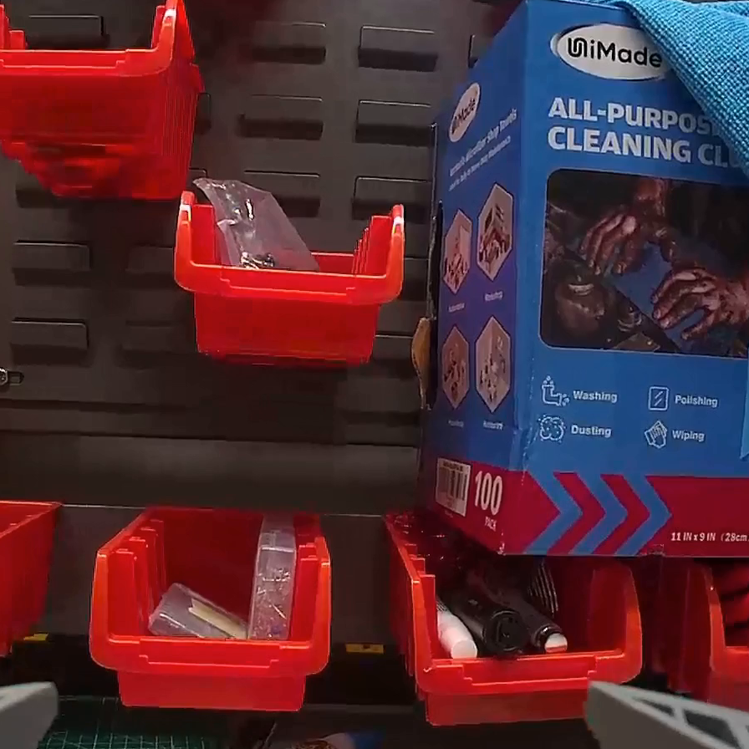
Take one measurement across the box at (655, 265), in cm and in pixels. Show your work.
Real size ≈ 21.4 cm
Endpoints: (644, 553), (663, 56)
Size in pixels = √((663 − 644)² + (553 − 56)²) = 497 px
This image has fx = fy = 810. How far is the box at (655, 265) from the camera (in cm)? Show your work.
Depth = focal length × real size ÷ size in pixels = 810 × 21.4 ÷ 497 = 34.9 cm
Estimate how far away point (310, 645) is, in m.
0.35
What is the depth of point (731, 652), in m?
0.36
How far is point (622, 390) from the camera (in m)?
0.34
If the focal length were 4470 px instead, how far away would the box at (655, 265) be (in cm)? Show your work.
Depth = focal length × real size ÷ size in pixels = 4470 × 21.4 ÷ 497 = 192.5 cm
